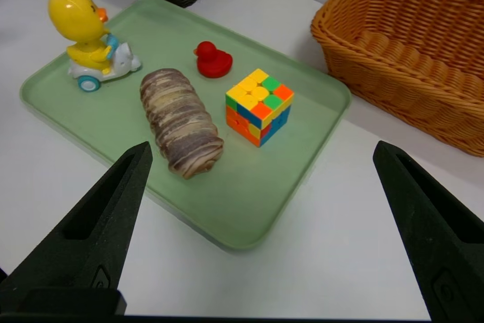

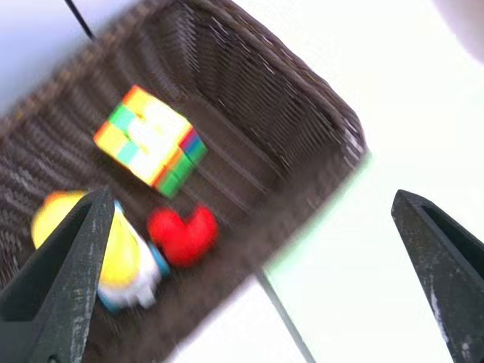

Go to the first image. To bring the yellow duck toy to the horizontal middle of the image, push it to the right.
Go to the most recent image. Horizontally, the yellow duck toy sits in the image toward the left.
